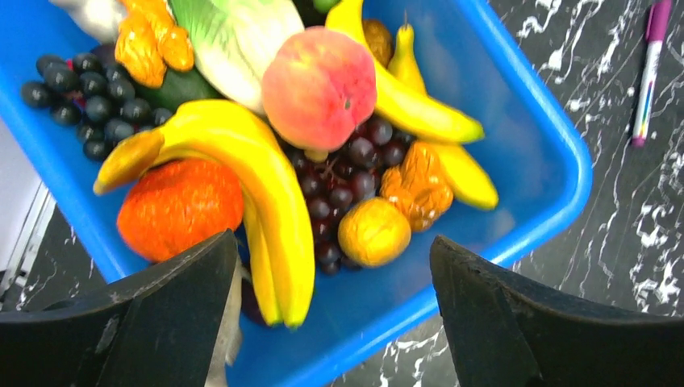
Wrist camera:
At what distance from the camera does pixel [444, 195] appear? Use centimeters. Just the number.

29

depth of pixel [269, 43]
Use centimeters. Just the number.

25

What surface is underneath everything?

It is a black, marble-like surface with white veins.

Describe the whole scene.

A blue bin full of what looks like artificial fruit and vegetables, including bananas, a peach and dark grapes, sits on a dark marbled surface. A slim pen-like object with purple ends lies to the right of the bin. Two dark gripper fingers reach in from the bottom of the view.

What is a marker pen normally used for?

Writing or drawing

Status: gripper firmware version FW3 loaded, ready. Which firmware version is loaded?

FW3

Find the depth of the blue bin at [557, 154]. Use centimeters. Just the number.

22

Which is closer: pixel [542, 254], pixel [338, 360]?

pixel [338, 360]

